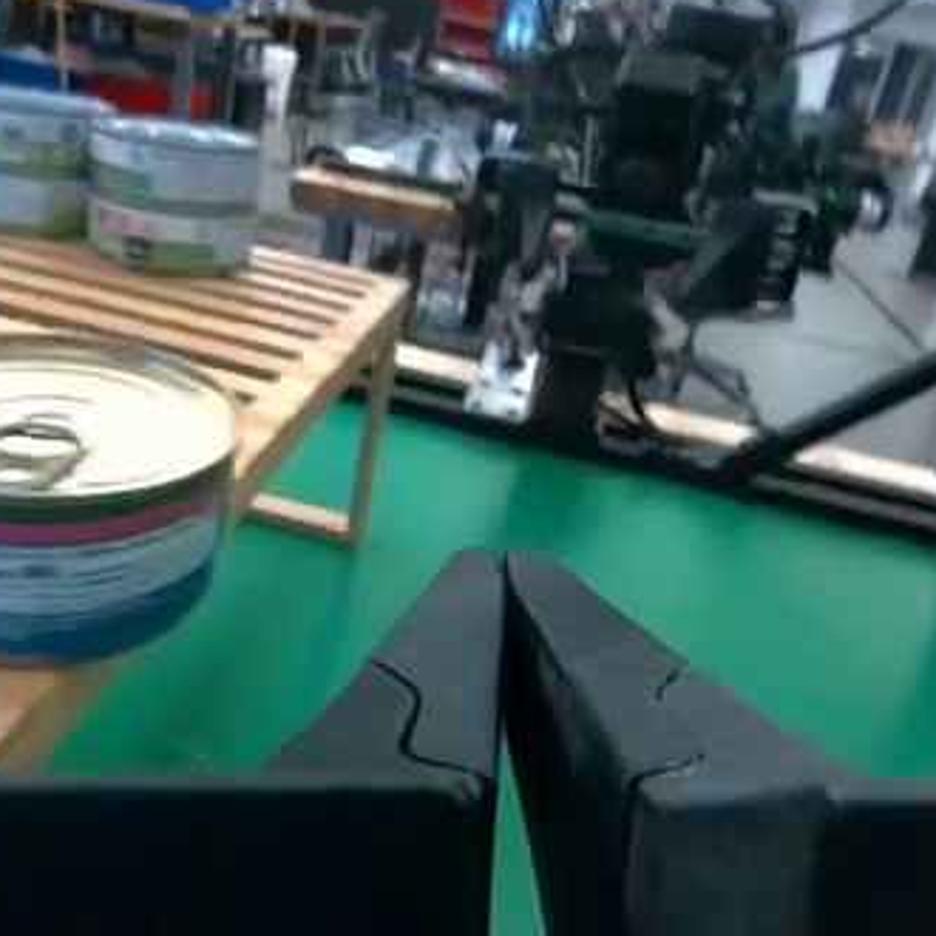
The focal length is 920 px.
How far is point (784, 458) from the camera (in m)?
0.748
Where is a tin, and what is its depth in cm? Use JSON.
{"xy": [35, 497], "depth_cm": 17.5}
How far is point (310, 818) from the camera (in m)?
0.034
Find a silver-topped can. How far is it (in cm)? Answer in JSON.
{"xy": [174, 168], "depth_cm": 44.5}
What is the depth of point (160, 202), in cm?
44.8
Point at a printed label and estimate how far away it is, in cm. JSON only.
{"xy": [29, 591], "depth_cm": 18.3}
